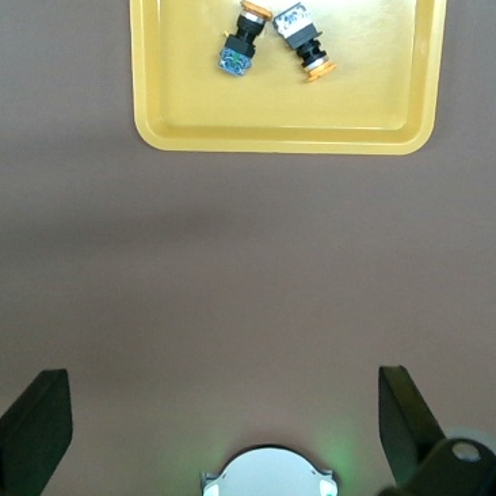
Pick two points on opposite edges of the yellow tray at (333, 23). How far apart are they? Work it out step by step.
True size ~ 33.1 cm
Edge pixels: (131, 20), (442, 26)
Apparent size = sqrt((442 - 131)**2 + (26 - 20)**2) = 311 px
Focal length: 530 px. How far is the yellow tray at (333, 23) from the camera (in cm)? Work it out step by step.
Distance = focal length * true size / apparent size = 530 * 33.1 / 311 = 56.4 cm
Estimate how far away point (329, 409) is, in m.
0.710
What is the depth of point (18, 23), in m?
0.585
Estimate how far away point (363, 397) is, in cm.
70.4
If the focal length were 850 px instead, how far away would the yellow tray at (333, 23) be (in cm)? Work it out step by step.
Distance = focal length * true size / apparent size = 850 * 33.1 / 311 = 90.5 cm
